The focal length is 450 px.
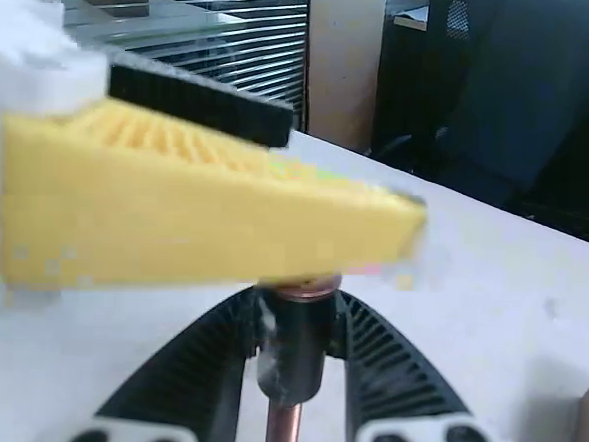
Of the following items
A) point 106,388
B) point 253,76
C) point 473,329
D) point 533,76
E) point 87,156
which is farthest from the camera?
point 253,76

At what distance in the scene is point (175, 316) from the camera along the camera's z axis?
0.908 feet

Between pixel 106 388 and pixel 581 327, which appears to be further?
pixel 581 327

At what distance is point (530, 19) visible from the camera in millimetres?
418

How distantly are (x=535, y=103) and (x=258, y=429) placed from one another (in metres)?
0.394

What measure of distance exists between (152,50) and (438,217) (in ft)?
2.195

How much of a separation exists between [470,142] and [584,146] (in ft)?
0.514

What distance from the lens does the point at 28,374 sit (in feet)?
0.769

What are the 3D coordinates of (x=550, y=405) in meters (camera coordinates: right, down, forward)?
(0.147, 0.106, 0.253)

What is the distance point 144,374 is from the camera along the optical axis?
92 millimetres

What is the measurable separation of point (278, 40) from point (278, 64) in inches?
2.10

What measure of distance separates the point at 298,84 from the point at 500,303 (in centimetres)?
95.9

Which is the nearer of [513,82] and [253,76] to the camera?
[513,82]

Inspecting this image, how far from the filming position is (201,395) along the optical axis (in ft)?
0.291

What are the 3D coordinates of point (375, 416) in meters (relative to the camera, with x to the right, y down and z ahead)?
(0.015, 0.036, 0.081)

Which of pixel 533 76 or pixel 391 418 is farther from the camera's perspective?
pixel 533 76

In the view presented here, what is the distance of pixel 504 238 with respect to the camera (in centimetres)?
39.1

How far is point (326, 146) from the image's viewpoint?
1.655 ft

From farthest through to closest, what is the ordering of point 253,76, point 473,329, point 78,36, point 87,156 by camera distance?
point 253,76
point 78,36
point 473,329
point 87,156

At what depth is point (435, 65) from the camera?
555 millimetres

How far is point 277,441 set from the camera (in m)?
0.139

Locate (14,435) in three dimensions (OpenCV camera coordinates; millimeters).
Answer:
(-128, 98, 208)

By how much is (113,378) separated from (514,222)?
35.8 cm
